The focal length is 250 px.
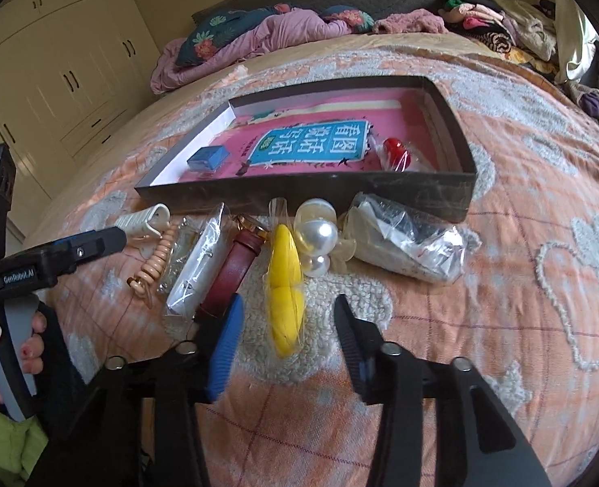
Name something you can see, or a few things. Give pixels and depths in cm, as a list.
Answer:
- dark box (306, 191): 15.9 cm
- brown watch strap (230, 268): 14.1 cm
- crumpled plastic bag (407, 240): 12.4 cm
- shallow box (331, 193): 15.3 cm

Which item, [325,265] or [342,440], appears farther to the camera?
[325,265]

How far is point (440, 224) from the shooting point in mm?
130

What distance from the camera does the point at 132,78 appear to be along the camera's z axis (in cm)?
168.3

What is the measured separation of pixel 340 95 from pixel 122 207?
0.343m

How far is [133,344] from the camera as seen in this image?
0.152 m

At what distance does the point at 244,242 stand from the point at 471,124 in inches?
10.46

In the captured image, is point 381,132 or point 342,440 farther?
point 381,132

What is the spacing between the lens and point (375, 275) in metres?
0.144

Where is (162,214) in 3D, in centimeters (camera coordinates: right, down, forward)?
(-11.9, -2.5, 19.3)

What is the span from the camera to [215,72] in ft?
3.983

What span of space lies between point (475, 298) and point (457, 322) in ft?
0.061

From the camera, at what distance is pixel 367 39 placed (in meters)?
0.791

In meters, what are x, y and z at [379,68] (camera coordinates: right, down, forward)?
(0.174, -0.364, 0.410)

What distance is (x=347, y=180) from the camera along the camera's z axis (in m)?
0.142

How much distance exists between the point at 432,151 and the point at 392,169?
0.064 m

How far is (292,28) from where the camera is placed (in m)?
1.016

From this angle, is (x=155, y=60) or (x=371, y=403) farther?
(x=155, y=60)
